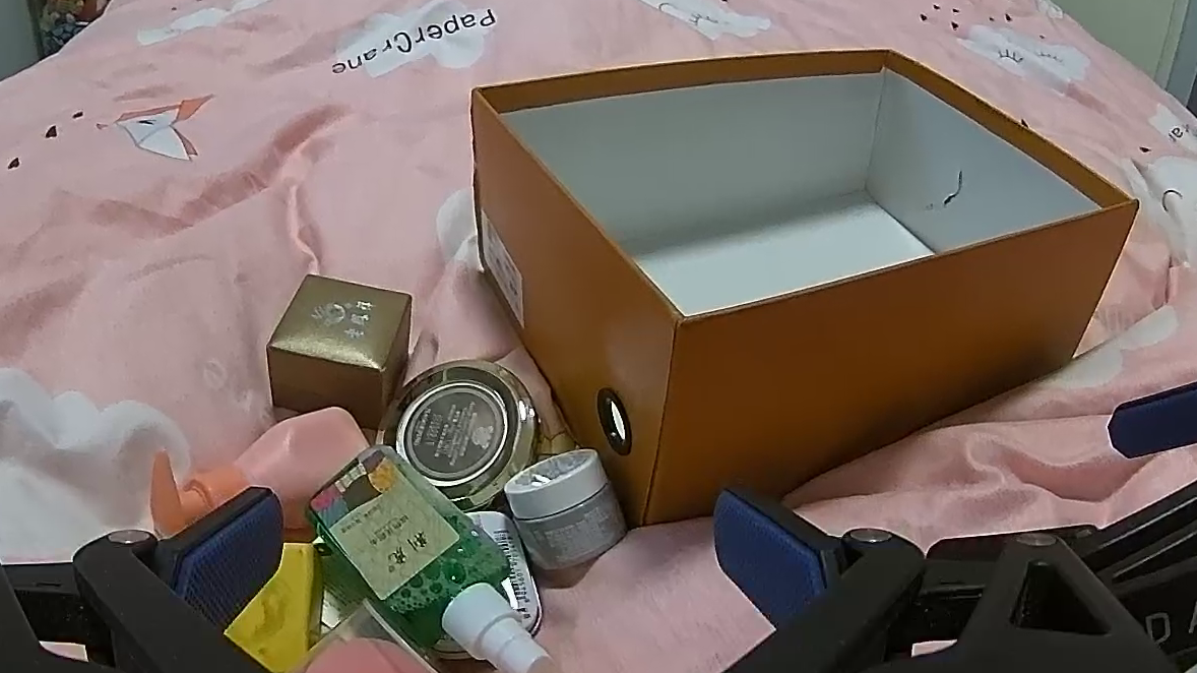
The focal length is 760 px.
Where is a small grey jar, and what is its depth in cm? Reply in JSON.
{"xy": [566, 509], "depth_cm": 27.4}
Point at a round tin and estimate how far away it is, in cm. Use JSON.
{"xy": [459, 423], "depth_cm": 32.8}
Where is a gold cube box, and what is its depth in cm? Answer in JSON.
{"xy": [339, 342], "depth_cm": 35.3}
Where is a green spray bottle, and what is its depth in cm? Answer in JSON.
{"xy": [408, 548], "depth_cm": 25.8}
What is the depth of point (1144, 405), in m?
0.183
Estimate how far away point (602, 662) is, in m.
0.241
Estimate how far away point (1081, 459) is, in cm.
24.8
